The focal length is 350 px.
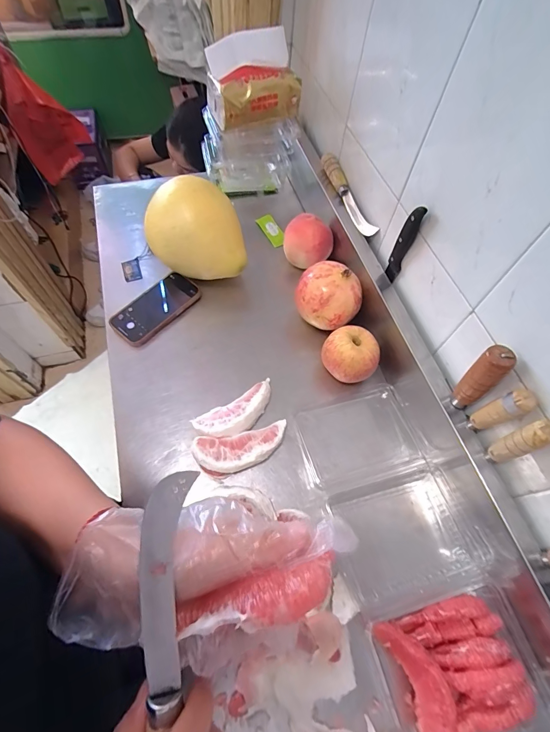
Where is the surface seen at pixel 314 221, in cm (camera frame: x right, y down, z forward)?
(6.7, -24.7, 60.1)

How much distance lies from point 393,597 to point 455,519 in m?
0.130

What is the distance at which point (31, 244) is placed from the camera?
1131 mm

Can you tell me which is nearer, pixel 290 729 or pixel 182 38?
pixel 290 729

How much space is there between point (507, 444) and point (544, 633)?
22.0 centimetres

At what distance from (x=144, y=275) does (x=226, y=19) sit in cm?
58.3

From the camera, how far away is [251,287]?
0.645m

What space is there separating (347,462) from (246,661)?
0.835 ft

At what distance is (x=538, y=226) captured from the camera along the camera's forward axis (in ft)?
1.032

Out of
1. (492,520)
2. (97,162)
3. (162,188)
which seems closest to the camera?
(492,520)

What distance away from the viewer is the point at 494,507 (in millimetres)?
430

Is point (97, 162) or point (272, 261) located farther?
point (97, 162)

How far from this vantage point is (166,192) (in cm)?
52.5

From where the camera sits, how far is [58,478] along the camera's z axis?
0.270 meters

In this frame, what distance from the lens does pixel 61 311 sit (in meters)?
1.281

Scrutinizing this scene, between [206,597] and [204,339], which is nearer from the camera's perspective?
[206,597]

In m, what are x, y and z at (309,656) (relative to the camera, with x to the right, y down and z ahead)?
(0.038, 0.314, 0.378)

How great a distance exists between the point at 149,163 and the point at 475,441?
4.589ft

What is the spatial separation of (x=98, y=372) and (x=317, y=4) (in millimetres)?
1263

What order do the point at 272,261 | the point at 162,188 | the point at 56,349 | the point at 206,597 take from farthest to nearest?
the point at 56,349 → the point at 272,261 → the point at 162,188 → the point at 206,597

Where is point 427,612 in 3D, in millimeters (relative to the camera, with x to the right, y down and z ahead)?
(173, 280, 398)

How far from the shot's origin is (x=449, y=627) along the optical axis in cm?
39.6

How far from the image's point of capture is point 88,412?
4.395 feet
